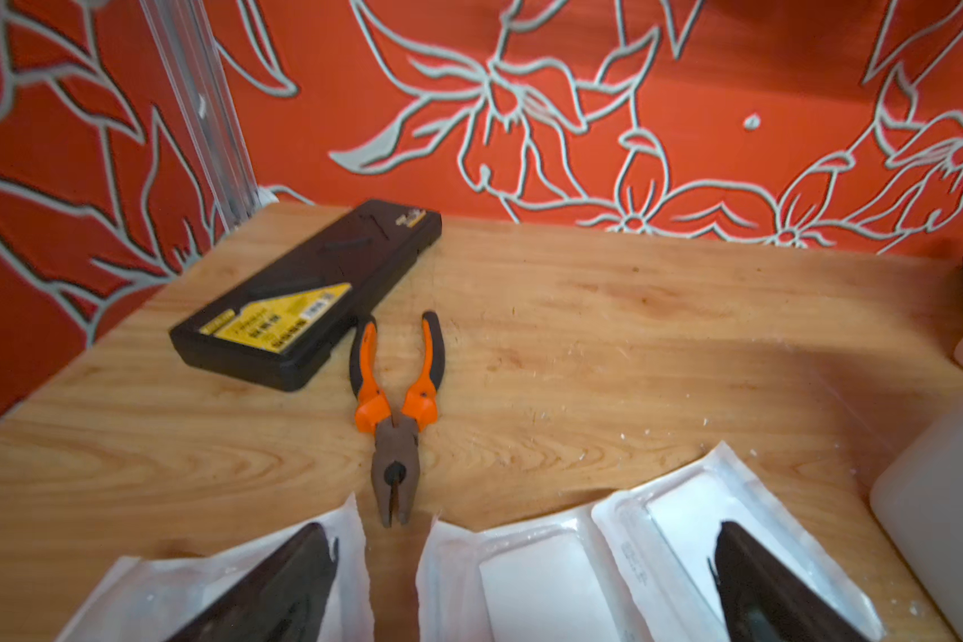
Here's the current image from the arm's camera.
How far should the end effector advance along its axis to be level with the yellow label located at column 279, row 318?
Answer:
~17.4 cm
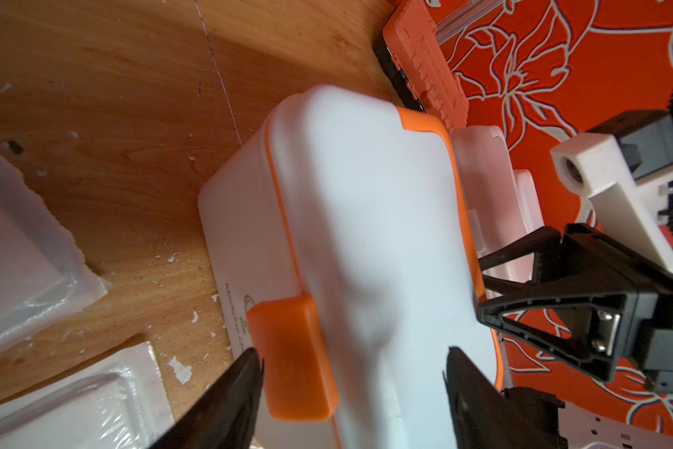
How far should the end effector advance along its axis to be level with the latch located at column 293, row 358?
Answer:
~0.6 cm
